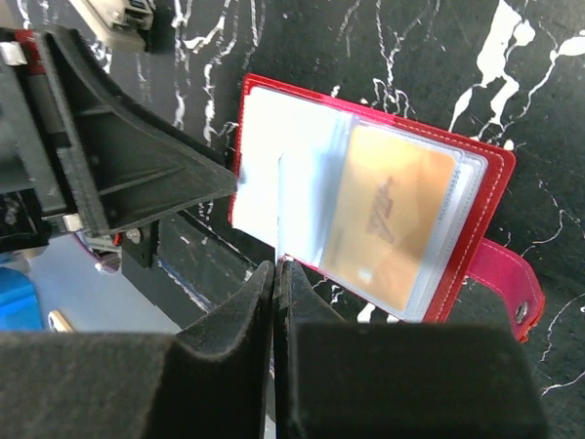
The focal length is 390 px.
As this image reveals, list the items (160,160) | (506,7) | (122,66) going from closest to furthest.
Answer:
(506,7) → (160,160) → (122,66)

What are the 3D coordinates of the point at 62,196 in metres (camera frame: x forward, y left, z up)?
(0.194, 0.116, 0.012)

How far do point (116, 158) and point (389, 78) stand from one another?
0.14 m

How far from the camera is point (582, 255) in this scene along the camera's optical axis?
0.15 m

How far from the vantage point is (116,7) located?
0.26 metres

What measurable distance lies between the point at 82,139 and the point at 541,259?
8.67 inches

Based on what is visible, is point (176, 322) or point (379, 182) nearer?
point (379, 182)

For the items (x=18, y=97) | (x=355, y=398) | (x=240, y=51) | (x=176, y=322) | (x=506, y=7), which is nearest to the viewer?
(x=355, y=398)

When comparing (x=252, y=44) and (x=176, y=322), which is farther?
(x=176, y=322)

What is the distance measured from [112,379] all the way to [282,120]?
0.663 feet

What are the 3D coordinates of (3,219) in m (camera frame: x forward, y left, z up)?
(0.297, 0.224, 0.000)

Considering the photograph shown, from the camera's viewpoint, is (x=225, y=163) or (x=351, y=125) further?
(x=225, y=163)

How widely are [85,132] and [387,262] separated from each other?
0.17 metres

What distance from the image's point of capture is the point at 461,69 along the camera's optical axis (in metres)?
0.17

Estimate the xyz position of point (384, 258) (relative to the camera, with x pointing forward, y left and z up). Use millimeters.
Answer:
(201, -48, -20)

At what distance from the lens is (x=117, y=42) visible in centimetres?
27.6

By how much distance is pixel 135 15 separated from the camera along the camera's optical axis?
27.0cm

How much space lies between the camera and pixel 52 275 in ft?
1.95

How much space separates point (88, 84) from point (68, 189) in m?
0.06

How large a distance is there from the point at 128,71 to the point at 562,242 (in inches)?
12.77

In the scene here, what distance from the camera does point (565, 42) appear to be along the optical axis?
0.14m

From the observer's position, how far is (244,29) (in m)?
0.23

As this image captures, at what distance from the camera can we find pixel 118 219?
211mm
